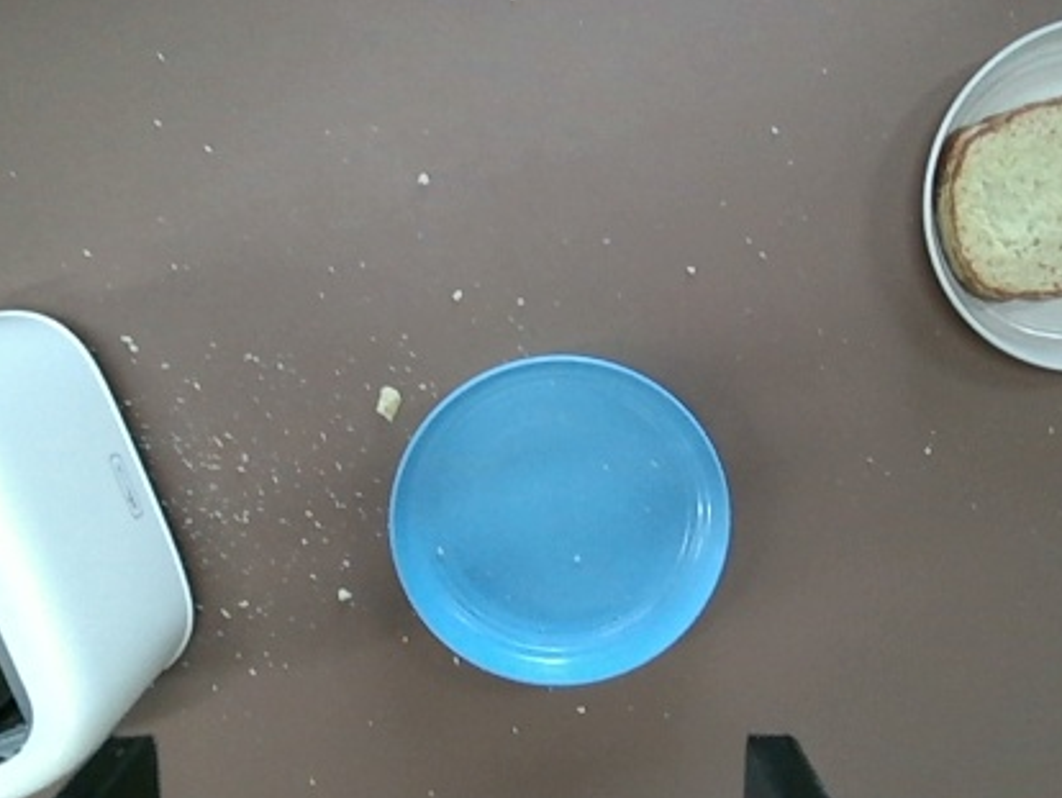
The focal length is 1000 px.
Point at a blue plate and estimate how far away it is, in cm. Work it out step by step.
Position in the image: (560, 519)
Edges: (388, 520), (729, 520)
Size in pixels = 729 - 388 = 341 px
Physical size ≈ 19.7 cm
Distance = focal length · physical size / size in pixels = 1000 · 19.7 / 341 = 57.8 cm
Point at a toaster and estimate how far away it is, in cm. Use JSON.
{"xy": [1, 499], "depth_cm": 43.6}
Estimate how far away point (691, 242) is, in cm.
57.7
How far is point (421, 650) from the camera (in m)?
0.61
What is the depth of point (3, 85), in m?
0.56
